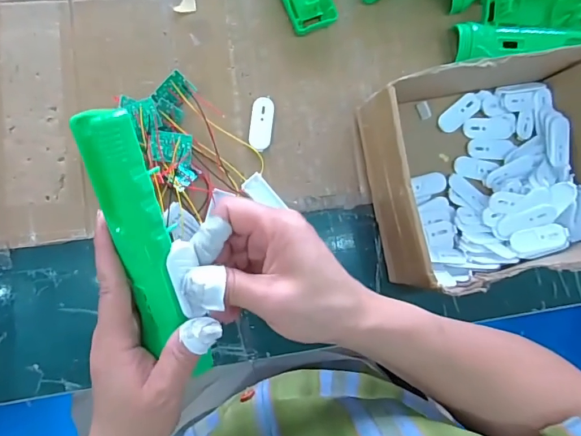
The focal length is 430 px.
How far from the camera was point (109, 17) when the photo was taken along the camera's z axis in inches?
15.06

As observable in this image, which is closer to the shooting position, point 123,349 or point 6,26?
point 123,349

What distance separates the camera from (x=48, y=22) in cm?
36.9

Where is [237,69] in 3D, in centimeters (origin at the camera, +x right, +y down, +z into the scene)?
(-5.2, -14.0, 40.1)

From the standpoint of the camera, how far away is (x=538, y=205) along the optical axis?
0.414 meters

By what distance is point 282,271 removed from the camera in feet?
0.785

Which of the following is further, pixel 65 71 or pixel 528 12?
pixel 528 12

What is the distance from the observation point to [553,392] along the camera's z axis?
0.306m

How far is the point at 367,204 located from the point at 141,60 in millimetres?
250

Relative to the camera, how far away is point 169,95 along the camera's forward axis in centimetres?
37.1

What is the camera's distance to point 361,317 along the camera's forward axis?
24.5cm

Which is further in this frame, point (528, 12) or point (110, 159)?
point (528, 12)

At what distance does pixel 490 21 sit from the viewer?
449 mm

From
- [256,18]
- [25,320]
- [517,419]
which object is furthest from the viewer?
[256,18]

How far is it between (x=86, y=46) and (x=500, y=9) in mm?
402

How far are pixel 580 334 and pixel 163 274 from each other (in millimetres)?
1556

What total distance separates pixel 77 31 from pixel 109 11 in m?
0.036

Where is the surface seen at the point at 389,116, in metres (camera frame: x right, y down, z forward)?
(0.077, -0.082, 0.355)

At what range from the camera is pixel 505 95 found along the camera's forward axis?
1.441ft

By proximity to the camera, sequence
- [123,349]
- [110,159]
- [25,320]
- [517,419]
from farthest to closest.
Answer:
[25,320] → [517,419] → [123,349] → [110,159]

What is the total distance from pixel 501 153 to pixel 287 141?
0.208m

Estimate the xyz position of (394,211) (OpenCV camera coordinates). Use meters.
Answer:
(0.086, -0.006, 0.377)

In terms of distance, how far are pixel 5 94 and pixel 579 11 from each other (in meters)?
0.544
